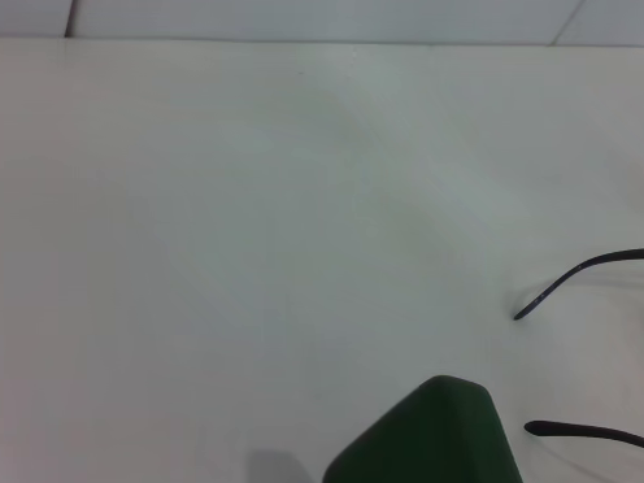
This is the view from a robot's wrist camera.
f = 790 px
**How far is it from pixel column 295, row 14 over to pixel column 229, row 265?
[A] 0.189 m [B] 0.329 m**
[A] 0.189 m

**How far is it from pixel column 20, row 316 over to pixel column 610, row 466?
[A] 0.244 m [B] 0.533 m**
[A] 0.244 m

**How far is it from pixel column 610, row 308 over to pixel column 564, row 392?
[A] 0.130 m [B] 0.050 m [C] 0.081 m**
[C] 0.081 m

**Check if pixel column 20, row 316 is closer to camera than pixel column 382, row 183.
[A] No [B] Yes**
[B] Yes

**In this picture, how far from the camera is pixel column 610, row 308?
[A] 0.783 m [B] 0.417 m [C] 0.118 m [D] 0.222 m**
[B] 0.417 m

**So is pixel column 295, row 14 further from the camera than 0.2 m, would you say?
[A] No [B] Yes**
[B] Yes

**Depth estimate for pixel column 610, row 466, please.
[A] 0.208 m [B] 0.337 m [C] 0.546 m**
[B] 0.337 m

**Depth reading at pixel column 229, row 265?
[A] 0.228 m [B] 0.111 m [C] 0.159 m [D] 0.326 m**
[D] 0.326 m

